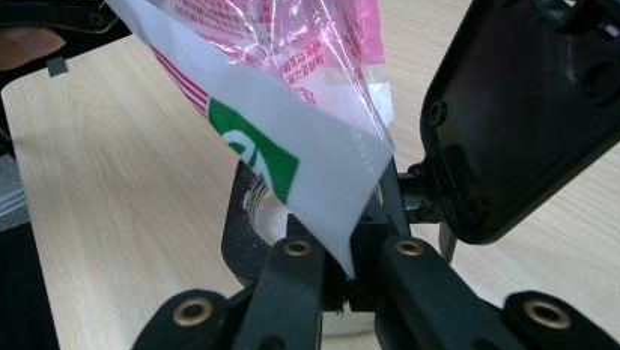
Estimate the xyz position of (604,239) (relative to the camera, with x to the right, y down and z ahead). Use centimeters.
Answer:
(18.0, 4.0, 20.0)

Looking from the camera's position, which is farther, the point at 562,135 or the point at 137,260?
the point at 137,260

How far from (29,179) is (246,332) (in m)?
0.33

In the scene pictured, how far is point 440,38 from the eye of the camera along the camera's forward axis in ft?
1.21

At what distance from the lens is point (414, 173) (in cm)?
14.1

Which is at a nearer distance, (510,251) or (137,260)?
(510,251)

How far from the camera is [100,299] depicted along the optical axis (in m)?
0.21

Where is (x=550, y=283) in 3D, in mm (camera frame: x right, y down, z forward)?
(137, 62, 186)

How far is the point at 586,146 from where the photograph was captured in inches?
2.68

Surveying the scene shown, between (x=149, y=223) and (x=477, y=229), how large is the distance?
222mm

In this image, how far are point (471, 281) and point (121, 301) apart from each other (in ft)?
0.70

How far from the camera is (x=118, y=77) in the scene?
38.2 centimetres

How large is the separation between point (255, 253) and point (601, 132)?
106 millimetres

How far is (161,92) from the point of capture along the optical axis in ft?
1.16

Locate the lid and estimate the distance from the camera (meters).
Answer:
[530, 108], 0.086 meters

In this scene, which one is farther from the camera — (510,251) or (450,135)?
(510,251)

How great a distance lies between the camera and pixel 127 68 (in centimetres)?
39.4

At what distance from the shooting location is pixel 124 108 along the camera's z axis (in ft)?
1.11
